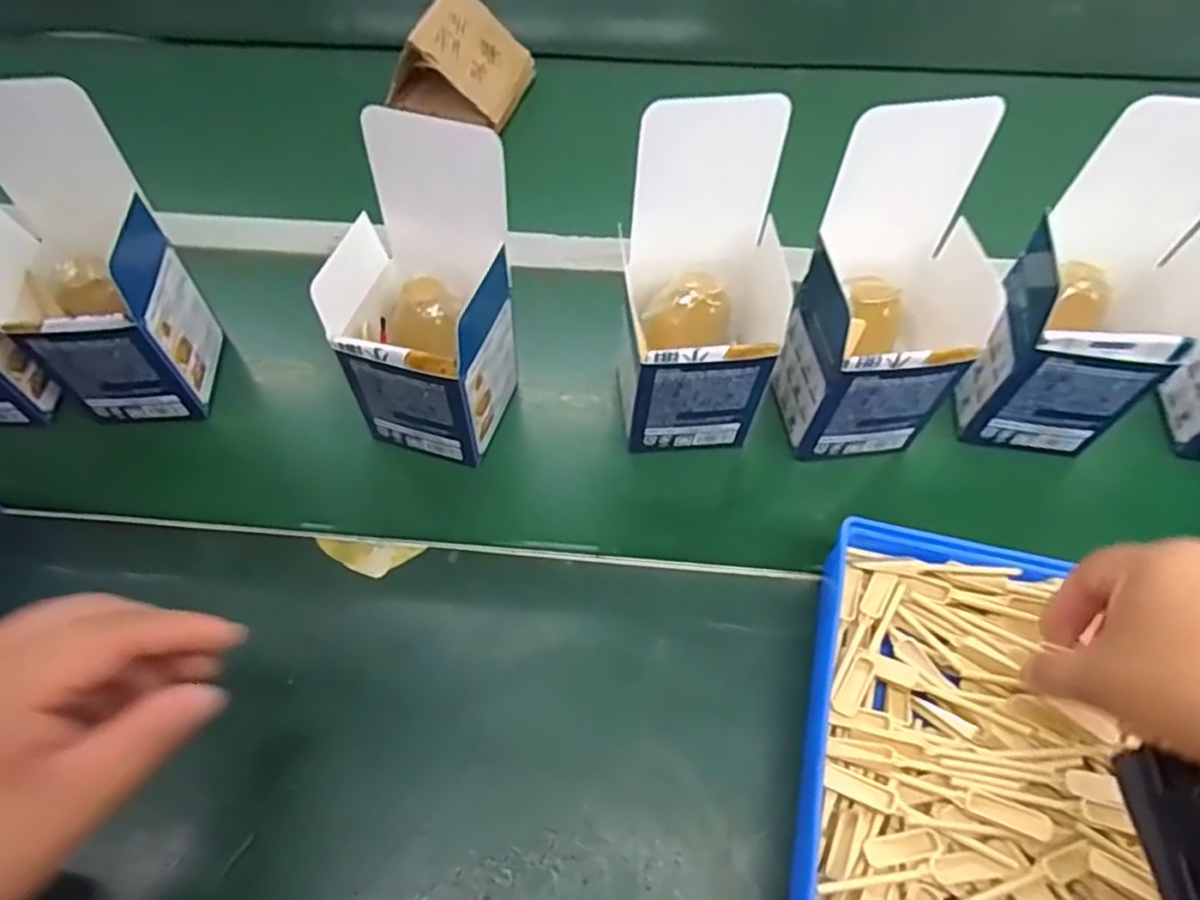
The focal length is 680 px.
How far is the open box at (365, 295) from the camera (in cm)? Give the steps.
Edges: (400, 110), (422, 453)
Actual span ≈ 21.3 cm
Span in the image = √((422 - 400)² + (453 - 110)²) = 344 px
Distance = focal length × actual span / span in the image = 680 × 21.3 / 344 = 42.1 cm
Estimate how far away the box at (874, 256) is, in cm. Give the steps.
Edges: (968, 98), (846, 457)
Actual span ≈ 23.0 cm
Span in the image = √((968 - 846)² + (457 - 98)²) = 379 px
Distance = focal length × actual span / span in the image = 680 × 23.0 / 379 = 41.3 cm
